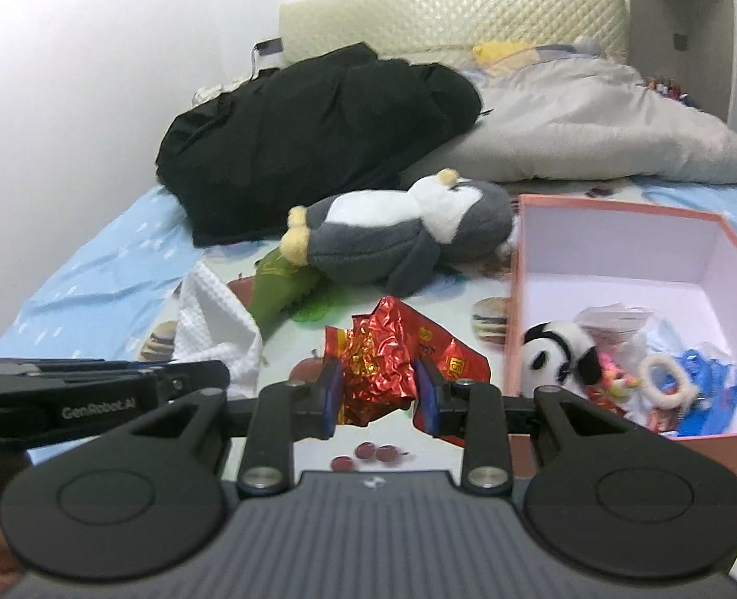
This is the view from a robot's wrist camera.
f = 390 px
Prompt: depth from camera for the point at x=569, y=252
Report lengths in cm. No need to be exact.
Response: 47

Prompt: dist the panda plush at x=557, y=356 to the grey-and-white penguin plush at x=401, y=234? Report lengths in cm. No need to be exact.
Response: 25

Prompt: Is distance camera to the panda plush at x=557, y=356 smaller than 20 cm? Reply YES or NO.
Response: NO

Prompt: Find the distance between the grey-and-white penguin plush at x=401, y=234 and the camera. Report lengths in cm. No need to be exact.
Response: 48

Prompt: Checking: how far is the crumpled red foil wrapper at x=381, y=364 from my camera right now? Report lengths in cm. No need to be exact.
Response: 14

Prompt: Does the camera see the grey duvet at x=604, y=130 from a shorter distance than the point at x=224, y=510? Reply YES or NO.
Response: NO

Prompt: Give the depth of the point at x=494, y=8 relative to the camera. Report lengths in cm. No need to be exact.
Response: 137

